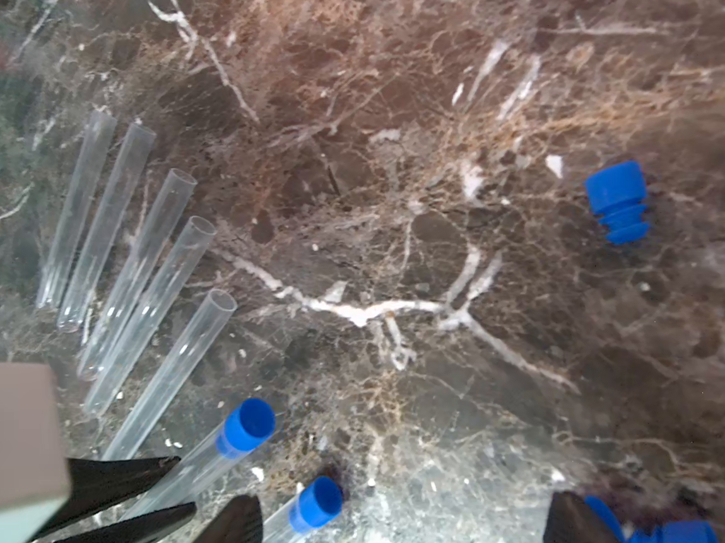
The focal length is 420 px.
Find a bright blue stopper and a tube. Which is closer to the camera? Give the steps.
Bright blue stopper: at (614, 187), depth: about 12.4 cm
Tube: at (139, 140), depth: about 28.3 cm
Compare the depths: 12.4 < 28.3
Closer: bright blue stopper
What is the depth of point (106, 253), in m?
0.298
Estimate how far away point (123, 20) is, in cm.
32.7
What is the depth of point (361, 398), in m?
0.178
